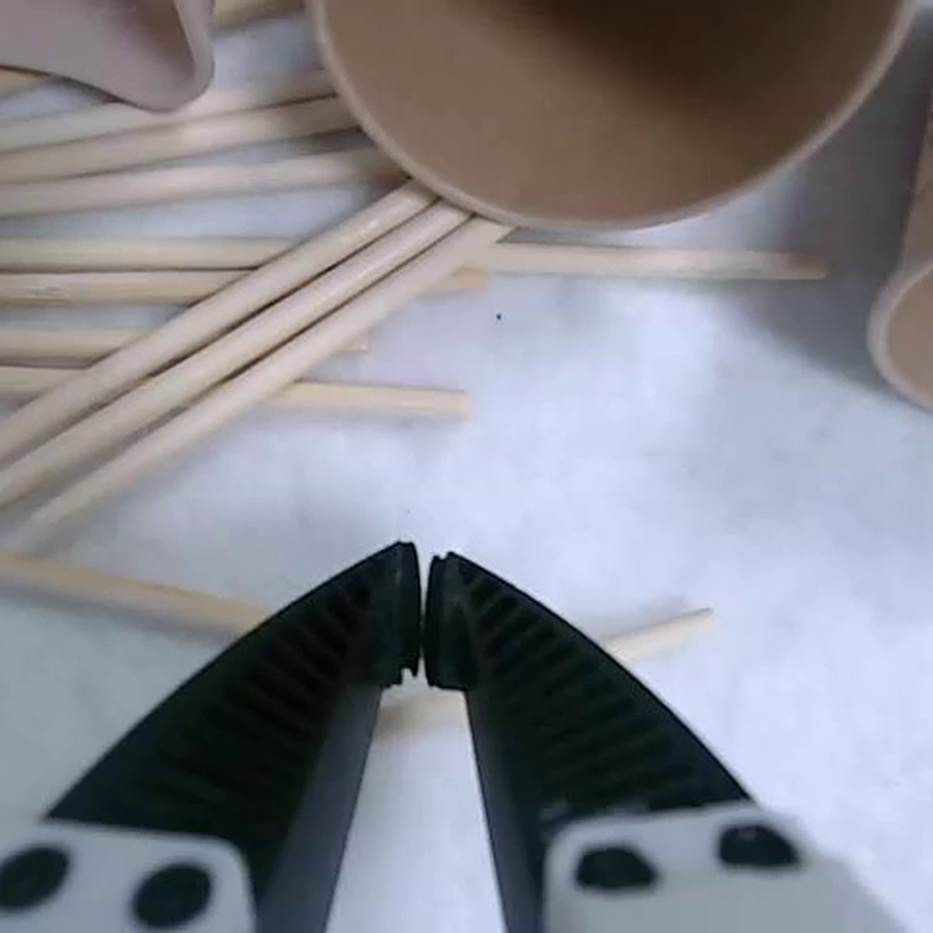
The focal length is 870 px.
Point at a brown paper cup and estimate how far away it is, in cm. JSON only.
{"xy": [543, 111], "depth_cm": 14.8}
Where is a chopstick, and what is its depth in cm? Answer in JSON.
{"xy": [162, 185], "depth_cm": 15.4}
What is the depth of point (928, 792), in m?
0.144
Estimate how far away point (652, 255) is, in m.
0.158
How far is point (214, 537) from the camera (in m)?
0.146
